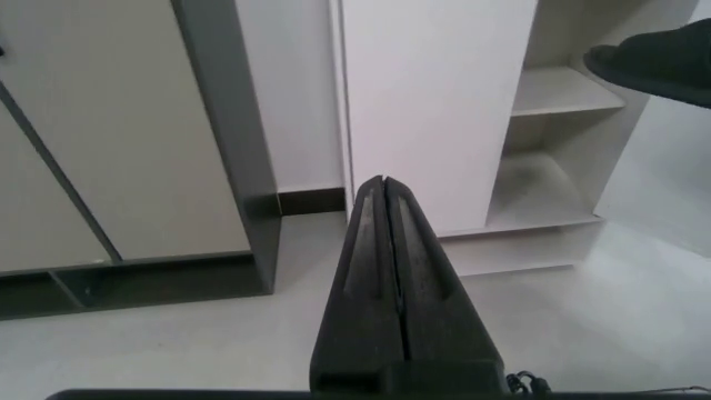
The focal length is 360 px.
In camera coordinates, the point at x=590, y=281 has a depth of 75.1 cm.
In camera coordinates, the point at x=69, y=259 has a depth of 63.8 cm.
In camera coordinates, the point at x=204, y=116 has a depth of 49.1 cm.
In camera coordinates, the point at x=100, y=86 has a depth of 46.1 cm.
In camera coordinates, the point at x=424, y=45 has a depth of 46.4 cm.
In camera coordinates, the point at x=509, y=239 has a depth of 79.8 cm.
